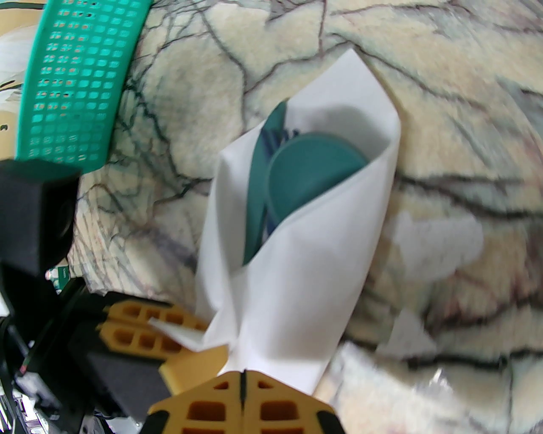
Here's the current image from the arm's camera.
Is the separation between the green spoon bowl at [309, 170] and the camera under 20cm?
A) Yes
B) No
A
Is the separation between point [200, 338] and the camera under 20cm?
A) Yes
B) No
A
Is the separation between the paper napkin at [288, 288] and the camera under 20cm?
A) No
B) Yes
B
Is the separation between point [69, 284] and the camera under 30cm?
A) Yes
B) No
A
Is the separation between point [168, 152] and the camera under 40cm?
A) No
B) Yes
B
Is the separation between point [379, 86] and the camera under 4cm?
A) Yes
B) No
B
